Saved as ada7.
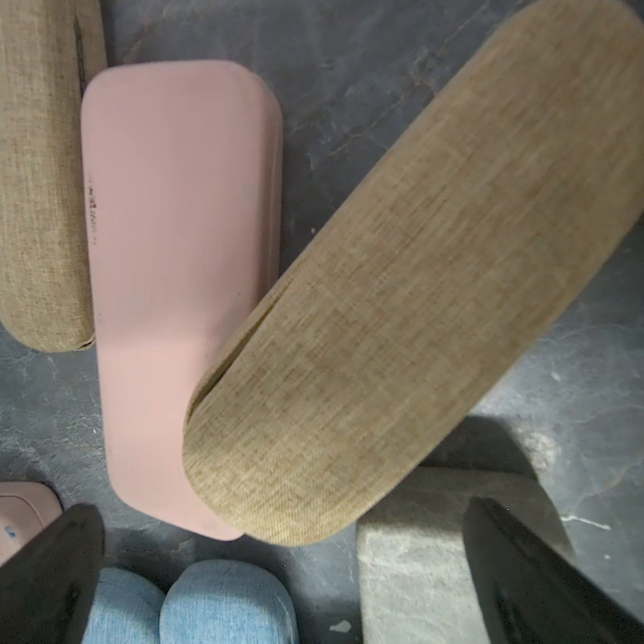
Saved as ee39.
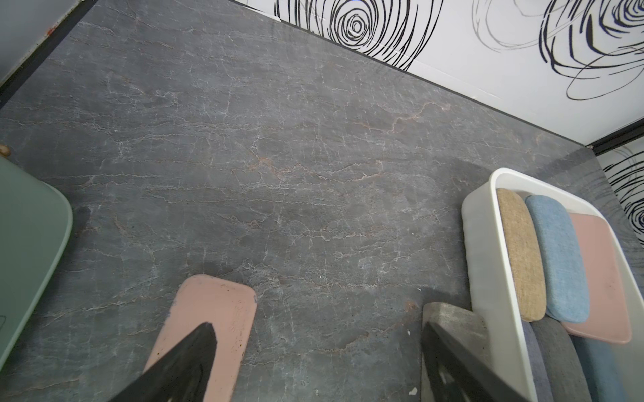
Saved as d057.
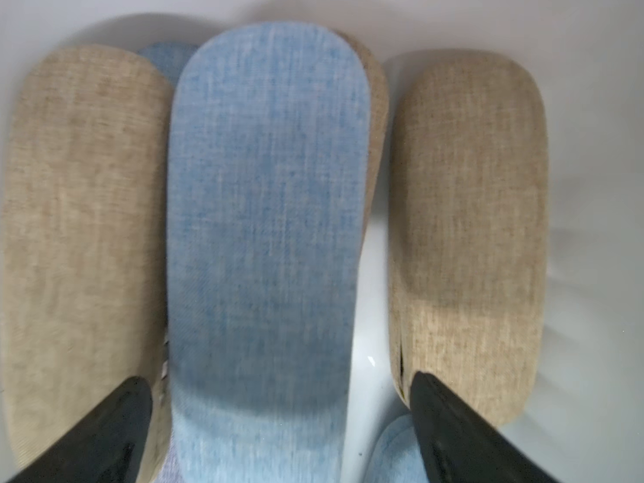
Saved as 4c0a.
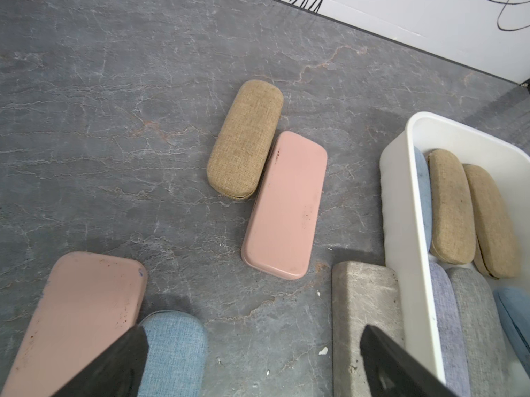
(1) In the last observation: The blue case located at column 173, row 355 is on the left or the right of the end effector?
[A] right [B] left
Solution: [B] left
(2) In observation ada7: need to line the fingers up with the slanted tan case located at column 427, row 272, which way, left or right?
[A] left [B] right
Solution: [B] right
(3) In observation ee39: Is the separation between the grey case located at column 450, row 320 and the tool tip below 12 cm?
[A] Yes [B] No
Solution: [B] No
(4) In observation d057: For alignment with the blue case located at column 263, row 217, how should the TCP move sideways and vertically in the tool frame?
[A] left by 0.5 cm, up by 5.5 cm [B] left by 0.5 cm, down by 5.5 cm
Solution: [A] left by 0.5 cm, up by 5.5 cm
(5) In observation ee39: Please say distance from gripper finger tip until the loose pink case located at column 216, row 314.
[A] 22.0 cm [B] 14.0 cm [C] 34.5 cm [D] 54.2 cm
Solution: [B] 14.0 cm
